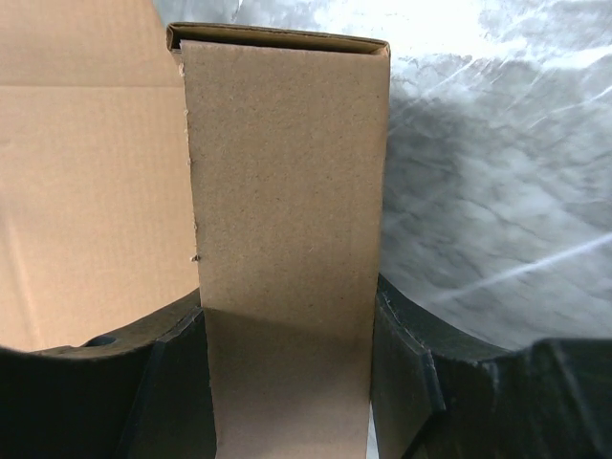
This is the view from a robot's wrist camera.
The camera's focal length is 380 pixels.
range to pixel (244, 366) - 10.7 centimeters
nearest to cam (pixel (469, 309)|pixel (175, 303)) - pixel (175, 303)
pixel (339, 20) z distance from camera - 15.9 centimeters
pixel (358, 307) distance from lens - 10.7 centimeters
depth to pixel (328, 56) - 8.8 centimeters
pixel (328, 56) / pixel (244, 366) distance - 8.5 centimeters
